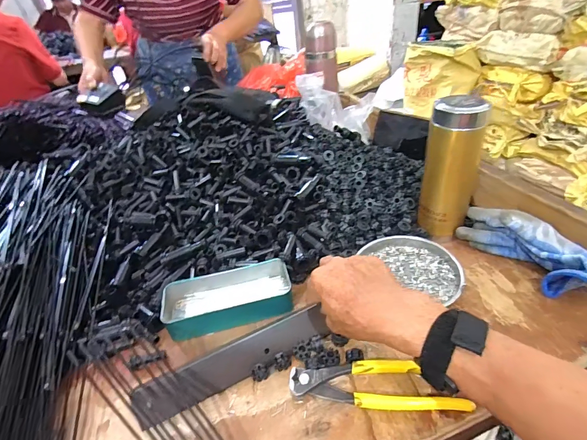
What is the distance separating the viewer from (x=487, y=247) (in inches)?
18.44

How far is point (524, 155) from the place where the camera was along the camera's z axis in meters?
1.870

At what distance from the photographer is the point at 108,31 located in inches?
90.12

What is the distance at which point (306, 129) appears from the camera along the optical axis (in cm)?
66.8

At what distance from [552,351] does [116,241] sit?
554 millimetres

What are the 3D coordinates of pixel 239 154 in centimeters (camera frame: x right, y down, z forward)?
(-9.5, -11.5, 60.9)

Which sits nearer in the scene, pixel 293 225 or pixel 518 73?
pixel 293 225

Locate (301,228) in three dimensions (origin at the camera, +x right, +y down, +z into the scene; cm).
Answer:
(1.2, 1.3, 49.8)

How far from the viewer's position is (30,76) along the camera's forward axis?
1.669 metres

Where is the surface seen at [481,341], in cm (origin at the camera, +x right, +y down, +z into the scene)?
(13.0, 8.4, 24.1)

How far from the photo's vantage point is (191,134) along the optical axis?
2.079 ft

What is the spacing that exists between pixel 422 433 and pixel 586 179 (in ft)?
5.095

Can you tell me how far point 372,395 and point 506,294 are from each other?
21.3cm

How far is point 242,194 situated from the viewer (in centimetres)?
55.1

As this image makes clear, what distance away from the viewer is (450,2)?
1.970 meters

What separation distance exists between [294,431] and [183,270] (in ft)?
0.868

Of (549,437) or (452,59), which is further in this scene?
(452,59)

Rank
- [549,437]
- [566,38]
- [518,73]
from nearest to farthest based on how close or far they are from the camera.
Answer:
[549,437] < [566,38] < [518,73]

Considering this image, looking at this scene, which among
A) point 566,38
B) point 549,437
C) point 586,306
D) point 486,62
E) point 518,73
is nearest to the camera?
point 549,437

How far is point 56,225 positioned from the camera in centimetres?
49.5

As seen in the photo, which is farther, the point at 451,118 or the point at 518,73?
the point at 518,73

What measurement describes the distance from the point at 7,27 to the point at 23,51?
10.1 centimetres

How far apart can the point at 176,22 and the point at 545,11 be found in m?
1.575
